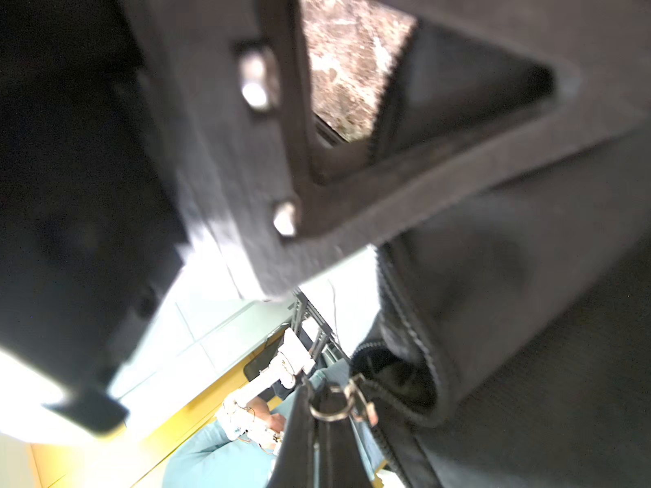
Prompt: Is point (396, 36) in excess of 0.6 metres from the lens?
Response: no

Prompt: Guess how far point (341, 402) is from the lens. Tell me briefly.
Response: Approximately 0.081 metres.

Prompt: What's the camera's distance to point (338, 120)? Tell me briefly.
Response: Close to 0.377 metres.

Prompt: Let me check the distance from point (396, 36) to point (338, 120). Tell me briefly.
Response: Around 0.124 metres, point to point.

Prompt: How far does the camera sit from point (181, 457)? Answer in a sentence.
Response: The depth is 0.906 metres.

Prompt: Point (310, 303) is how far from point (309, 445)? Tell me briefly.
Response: Roughly 0.733 metres.

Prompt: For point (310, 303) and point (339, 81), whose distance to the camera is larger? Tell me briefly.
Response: Farther: point (310, 303)

